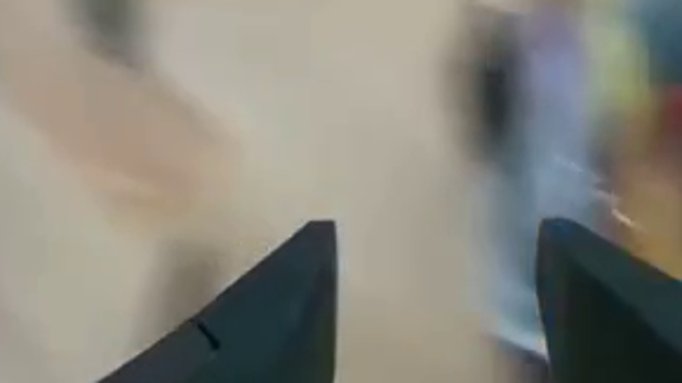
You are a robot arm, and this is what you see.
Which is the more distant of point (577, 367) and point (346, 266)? point (346, 266)
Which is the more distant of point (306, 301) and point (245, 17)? point (245, 17)
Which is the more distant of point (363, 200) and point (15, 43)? point (15, 43)
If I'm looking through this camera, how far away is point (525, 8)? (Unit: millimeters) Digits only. 207
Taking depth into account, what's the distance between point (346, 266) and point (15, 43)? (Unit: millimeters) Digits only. 134
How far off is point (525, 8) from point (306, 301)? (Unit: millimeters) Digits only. 152
